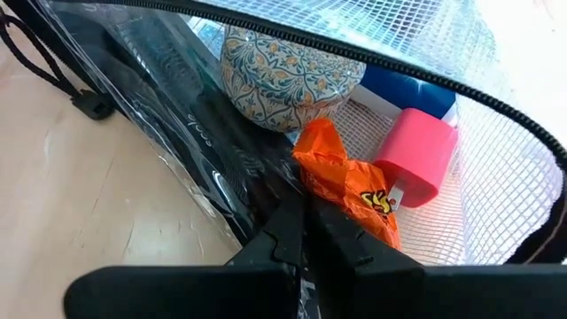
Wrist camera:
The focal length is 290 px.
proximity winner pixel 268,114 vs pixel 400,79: pixel 268,114
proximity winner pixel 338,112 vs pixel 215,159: pixel 215,159
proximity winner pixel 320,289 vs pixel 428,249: pixel 320,289
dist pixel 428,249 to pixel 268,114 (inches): 4.6
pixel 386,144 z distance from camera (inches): 5.6
